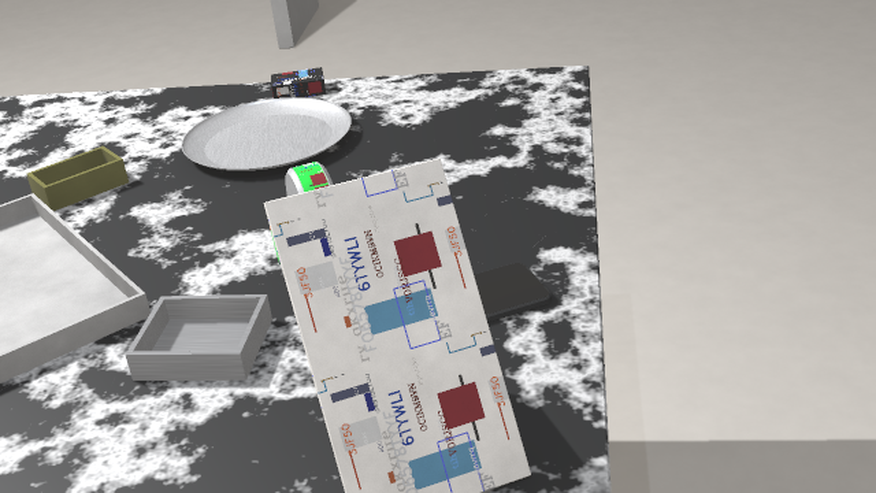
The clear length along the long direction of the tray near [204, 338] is 9 cm.
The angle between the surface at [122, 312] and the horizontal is 89 deg.
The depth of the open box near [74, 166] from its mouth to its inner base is 3 cm.
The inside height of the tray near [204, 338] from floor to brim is 2 cm.
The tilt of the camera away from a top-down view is 60 deg.
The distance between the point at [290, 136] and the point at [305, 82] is 13 cm.
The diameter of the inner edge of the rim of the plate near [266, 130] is 21 cm.
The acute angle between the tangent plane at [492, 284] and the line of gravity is 90 deg.
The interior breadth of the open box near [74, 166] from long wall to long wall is 5 cm.
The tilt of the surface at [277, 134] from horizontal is 0 deg.
